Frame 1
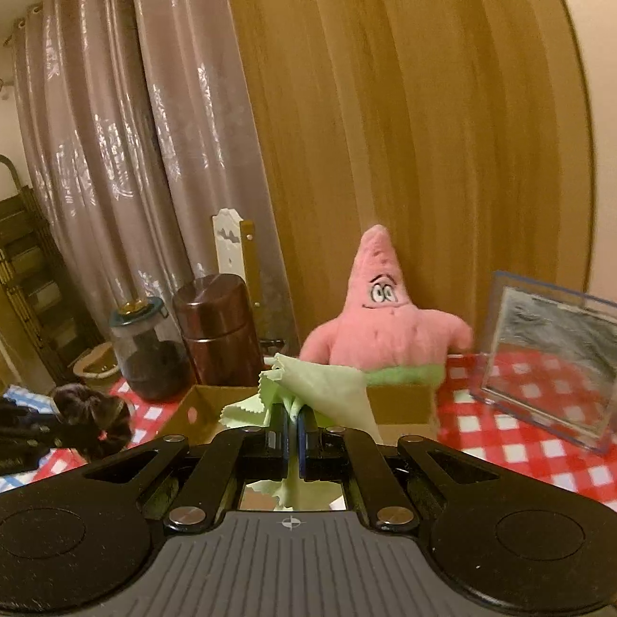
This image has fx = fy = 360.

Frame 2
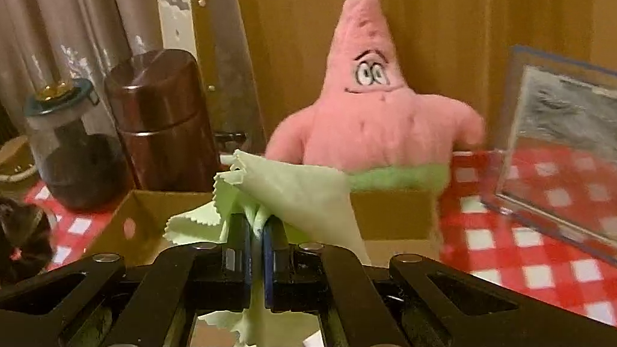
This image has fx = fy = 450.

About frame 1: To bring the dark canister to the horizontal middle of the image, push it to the right.
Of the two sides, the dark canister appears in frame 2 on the left.
